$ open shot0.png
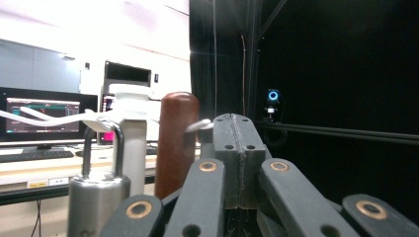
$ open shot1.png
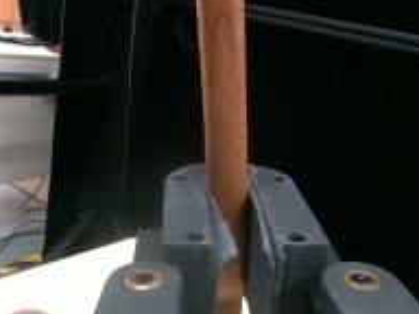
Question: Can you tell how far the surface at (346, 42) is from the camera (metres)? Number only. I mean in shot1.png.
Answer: 1.16

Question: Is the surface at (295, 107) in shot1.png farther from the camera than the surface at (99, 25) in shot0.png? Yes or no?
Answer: no

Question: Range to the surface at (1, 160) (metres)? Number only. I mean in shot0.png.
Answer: 1.11

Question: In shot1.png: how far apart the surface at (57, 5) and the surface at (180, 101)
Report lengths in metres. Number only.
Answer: 0.82

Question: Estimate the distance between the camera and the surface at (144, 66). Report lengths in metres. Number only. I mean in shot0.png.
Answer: 4.30

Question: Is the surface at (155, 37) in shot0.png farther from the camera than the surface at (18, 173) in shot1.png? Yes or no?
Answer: yes

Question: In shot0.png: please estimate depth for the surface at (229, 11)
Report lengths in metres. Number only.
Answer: 1.38

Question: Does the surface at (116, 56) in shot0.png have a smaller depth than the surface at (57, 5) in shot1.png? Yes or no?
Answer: no

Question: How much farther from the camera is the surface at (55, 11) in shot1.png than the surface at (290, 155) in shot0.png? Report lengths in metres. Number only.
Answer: 0.62

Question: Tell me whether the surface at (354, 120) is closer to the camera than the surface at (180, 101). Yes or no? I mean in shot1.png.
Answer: yes

